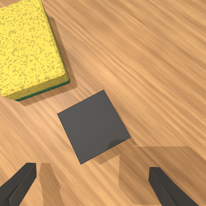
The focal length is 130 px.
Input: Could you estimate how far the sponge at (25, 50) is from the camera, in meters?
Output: 0.109 m
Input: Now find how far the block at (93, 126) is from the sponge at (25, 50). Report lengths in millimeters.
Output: 91 mm
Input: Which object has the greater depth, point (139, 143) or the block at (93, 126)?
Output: point (139, 143)
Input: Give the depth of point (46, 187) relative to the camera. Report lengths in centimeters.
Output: 11.1 cm
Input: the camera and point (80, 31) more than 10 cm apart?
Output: yes
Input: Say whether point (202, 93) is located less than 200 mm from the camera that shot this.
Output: yes
